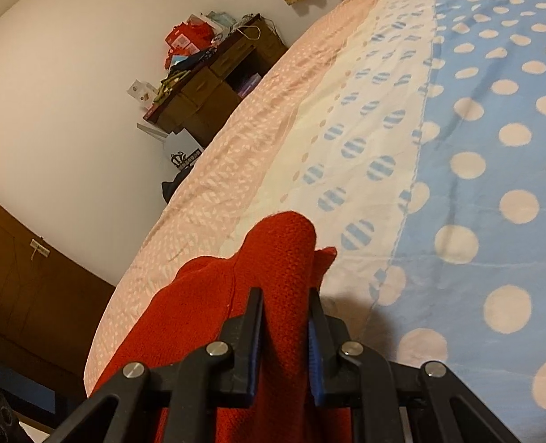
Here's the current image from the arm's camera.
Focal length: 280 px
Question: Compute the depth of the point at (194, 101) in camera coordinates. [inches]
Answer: 57.9 inches.

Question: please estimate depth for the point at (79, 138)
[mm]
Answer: About 1466 millimeters from the camera.

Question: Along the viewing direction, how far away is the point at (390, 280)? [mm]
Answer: The camera is 162 millimeters from the point at (390, 280).

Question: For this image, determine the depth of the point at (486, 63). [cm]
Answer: It's 19.2 centimeters away.

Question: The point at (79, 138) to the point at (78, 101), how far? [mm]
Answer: Roughly 280 millimeters.

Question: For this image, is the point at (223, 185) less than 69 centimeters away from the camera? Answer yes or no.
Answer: yes

